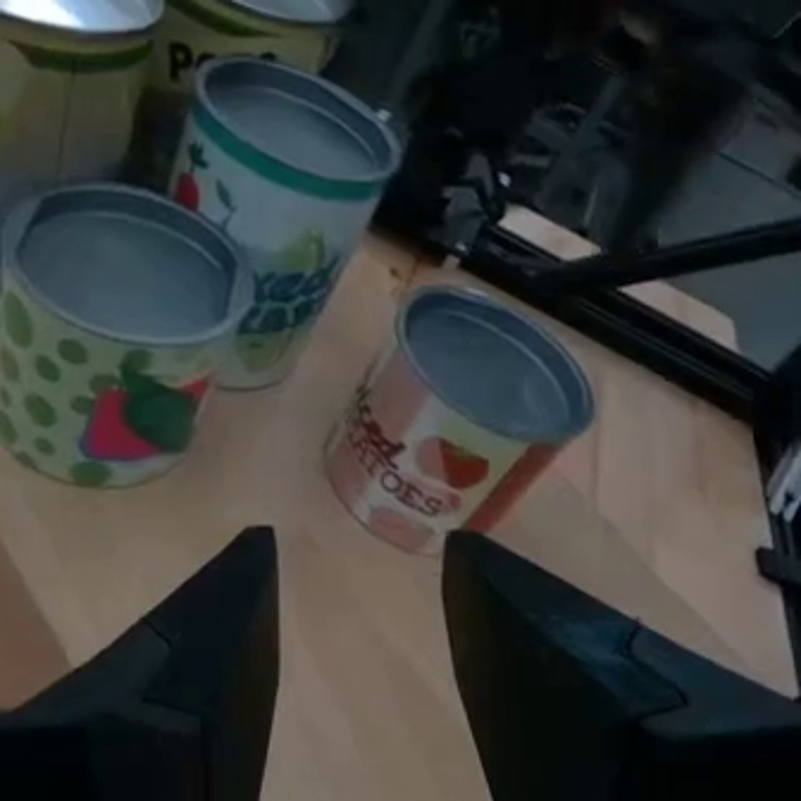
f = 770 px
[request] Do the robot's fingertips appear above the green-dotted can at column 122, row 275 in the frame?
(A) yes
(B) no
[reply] B
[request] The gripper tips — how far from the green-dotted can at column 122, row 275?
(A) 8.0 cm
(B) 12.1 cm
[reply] B
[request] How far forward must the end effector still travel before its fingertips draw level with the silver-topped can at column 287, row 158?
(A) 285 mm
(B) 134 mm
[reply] B
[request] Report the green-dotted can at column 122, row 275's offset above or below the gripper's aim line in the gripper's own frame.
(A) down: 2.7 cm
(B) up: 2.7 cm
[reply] B
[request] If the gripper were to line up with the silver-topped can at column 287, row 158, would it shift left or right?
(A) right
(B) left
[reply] B
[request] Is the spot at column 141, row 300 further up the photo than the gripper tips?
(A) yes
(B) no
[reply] A
